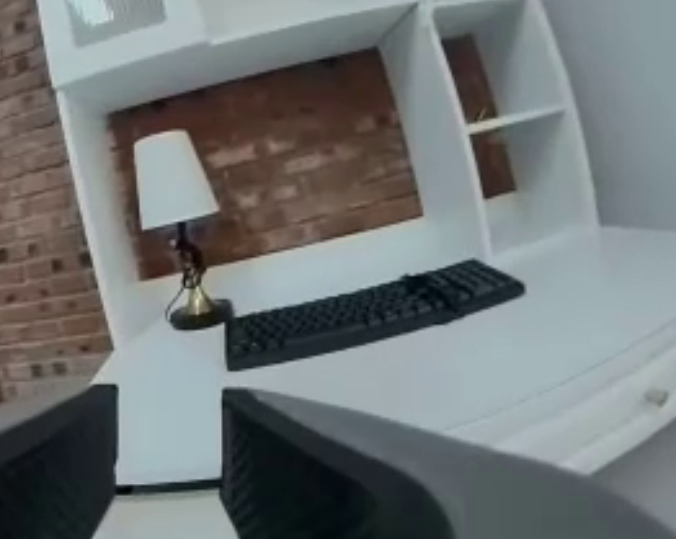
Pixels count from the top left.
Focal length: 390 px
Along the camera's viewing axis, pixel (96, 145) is 68.1 cm out.
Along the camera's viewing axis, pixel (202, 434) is 37.9 cm out.
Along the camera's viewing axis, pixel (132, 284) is 77.7 cm out.
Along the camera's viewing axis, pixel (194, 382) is 49.6 cm out.
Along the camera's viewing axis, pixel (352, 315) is 58.7 cm out.
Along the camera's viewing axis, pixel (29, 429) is 6.1 cm out.
